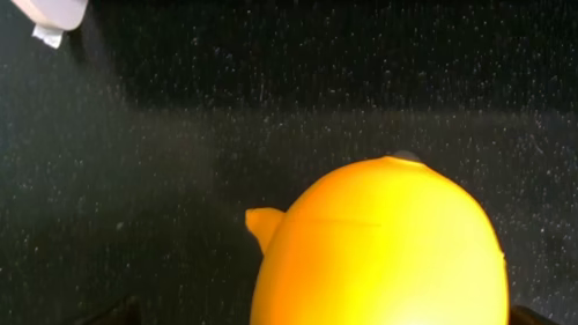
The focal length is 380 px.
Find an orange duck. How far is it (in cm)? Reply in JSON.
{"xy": [383, 294], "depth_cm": 6.9}
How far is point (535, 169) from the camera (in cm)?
21.3
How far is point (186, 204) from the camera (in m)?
0.228
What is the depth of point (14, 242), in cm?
23.2
